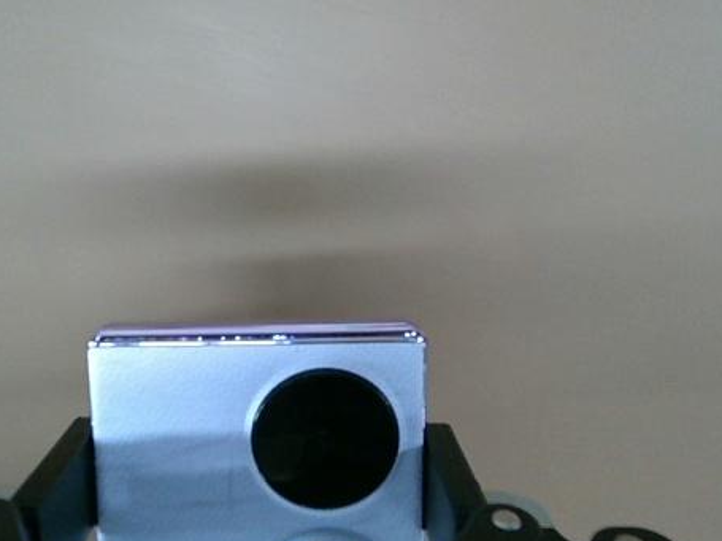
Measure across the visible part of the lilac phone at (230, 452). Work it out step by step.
Physical size ≈ 7.2 cm
Edges: (96, 452), (421, 452)
Size in pixels = 421 - 96 = 325 px
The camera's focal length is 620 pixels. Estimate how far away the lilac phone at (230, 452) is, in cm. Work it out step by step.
Depth = focal length × physical size / size in pixels = 620 × 7.2 / 325 = 13.7 cm
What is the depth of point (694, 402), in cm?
32.5
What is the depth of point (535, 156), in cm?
29.9
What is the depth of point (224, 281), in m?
0.302
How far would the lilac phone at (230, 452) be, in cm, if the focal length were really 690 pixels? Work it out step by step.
Depth = focal length × physical size / size in pixels = 690 × 7.2 / 325 = 15.3 cm
